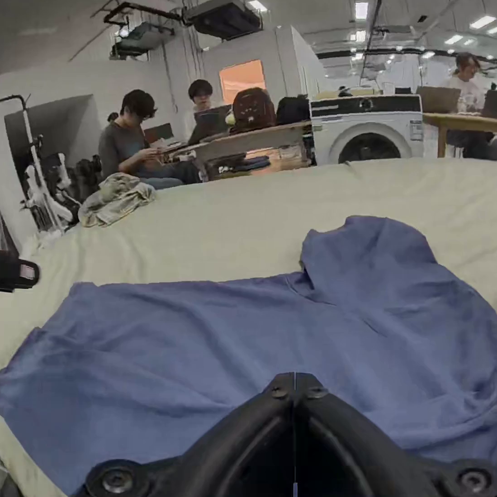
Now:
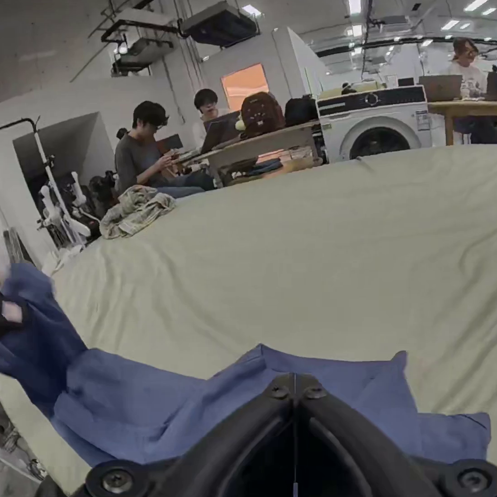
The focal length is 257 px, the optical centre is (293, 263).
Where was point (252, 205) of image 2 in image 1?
[233, 203]
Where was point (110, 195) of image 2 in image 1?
[96, 180]
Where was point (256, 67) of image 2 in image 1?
[255, 62]
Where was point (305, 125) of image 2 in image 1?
[296, 125]
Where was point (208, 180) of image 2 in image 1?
[193, 172]
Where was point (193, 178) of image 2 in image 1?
[177, 169]
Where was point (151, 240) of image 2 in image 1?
[127, 231]
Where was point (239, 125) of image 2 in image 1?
[229, 119]
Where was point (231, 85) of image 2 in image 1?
[228, 79]
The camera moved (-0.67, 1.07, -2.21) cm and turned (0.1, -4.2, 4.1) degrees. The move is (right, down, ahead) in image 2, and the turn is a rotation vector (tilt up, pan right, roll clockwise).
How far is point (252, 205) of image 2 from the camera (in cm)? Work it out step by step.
In image 1: (233, 203)
Lens distortion: small
Corrected for the turn = (233, 203) rotated by (-0.1, 4.2, -4.1) degrees = (249, 208)
Parallax in x = 249 - 252 = -3 px, too small to triangulate
Depth by eye: about 71.2 cm
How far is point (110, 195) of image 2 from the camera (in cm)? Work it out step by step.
In image 1: (96, 180)
Lens distortion: too large to triangulate
Depth by eye: about 374.5 cm
